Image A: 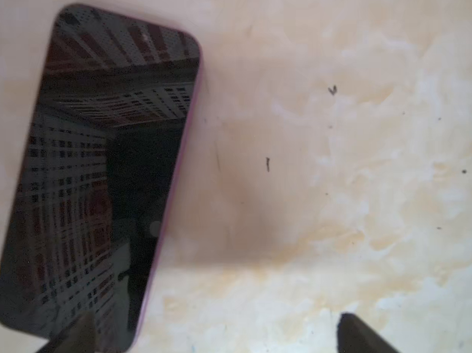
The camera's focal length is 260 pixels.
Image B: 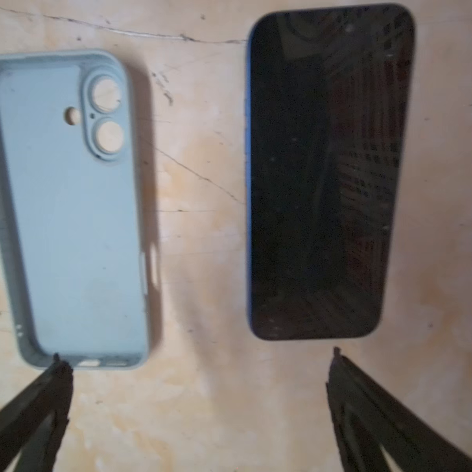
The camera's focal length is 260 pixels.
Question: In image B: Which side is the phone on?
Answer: Right.

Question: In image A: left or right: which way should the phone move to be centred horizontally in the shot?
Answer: Right.

